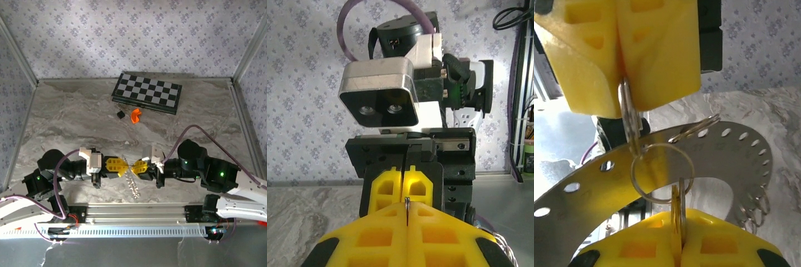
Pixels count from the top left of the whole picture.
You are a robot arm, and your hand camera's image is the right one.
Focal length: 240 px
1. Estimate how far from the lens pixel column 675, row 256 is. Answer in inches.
It's about 2.5 inches away.
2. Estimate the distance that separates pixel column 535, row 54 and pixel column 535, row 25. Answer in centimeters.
It comes to 67.6 centimeters.
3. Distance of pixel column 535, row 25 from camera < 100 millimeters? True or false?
True.
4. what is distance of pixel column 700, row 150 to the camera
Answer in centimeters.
13.7 centimeters.
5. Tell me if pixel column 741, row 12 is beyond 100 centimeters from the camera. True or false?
False.
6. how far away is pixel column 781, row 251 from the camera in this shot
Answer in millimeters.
The camera is 375 millimeters from pixel column 781, row 251.
